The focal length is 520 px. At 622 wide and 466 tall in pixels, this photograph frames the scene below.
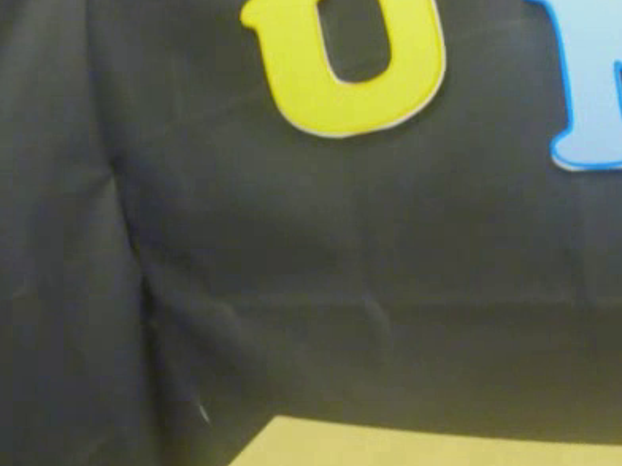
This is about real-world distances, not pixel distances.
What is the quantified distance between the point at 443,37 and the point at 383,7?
9.9 centimetres

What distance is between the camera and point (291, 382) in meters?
0.837

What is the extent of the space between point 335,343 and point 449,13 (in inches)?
21.33

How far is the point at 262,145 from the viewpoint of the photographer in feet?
2.426

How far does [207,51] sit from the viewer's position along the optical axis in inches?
30.35

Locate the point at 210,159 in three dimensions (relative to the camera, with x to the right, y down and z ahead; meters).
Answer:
(-0.166, -0.138, 0.809)

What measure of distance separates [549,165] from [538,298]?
7.09 inches

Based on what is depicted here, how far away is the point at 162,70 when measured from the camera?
840 millimetres

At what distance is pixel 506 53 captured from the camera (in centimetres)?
51.2

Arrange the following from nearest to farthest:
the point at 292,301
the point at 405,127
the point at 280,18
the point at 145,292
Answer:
the point at 405,127, the point at 280,18, the point at 292,301, the point at 145,292

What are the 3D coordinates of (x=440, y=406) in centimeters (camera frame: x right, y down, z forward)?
(18.0, 28.1, 67.0)

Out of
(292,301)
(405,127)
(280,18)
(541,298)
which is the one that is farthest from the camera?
(292,301)

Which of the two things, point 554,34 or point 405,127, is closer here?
point 554,34

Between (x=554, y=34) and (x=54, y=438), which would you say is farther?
(x=54, y=438)

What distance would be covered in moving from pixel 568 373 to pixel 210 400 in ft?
2.417

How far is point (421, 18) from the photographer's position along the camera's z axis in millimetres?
559

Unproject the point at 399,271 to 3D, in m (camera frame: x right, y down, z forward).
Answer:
(0.114, 0.057, 0.651)

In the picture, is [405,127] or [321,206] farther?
[321,206]

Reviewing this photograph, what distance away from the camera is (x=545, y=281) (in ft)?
1.760

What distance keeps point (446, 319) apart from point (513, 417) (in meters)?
0.184

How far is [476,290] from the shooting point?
0.593 metres

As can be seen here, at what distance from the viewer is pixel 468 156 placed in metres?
0.561

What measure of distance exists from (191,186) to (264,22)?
32.0cm
